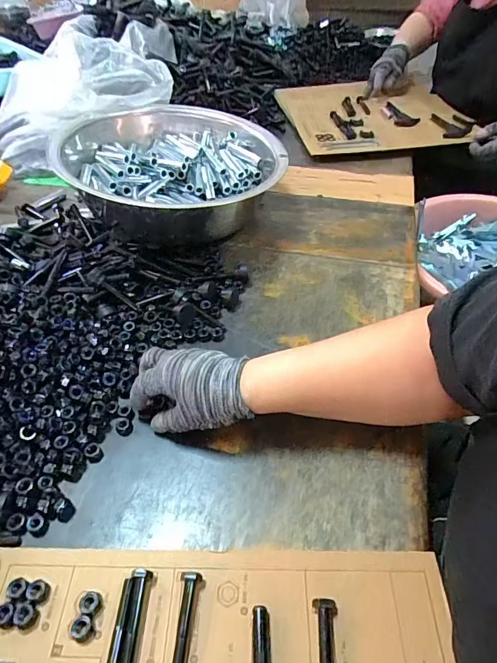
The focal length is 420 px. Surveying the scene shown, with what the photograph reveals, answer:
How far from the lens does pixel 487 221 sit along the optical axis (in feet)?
2.872

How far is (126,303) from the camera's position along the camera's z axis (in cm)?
55.1

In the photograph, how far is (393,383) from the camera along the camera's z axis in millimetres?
368

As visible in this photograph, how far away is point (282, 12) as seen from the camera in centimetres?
144.2

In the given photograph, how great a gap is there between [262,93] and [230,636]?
1.142 m

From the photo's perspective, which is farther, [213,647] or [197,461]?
[197,461]

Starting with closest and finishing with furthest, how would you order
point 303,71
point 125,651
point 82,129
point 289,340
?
point 125,651
point 289,340
point 82,129
point 303,71

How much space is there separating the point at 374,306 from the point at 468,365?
0.873 feet

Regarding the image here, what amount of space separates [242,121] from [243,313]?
1.314ft

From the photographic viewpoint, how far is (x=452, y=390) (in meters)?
0.335

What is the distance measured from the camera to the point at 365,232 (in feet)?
2.232

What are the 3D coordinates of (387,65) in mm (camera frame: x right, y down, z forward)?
(344, -660, 1045)

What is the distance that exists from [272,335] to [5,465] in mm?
319

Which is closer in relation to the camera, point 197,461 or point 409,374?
point 409,374

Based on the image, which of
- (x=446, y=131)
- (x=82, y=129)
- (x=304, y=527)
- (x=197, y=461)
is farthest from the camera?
(x=446, y=131)

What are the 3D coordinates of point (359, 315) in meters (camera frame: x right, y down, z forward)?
(0.145, -0.021, 0.551)

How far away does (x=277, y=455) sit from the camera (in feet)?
1.391

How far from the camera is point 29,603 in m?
0.333

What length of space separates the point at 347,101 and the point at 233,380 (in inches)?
36.15

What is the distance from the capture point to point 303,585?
13.42 inches

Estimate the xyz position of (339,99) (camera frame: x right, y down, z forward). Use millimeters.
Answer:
(225, -573, 1043)

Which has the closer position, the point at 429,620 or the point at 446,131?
the point at 429,620

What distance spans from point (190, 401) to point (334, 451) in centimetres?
15.5
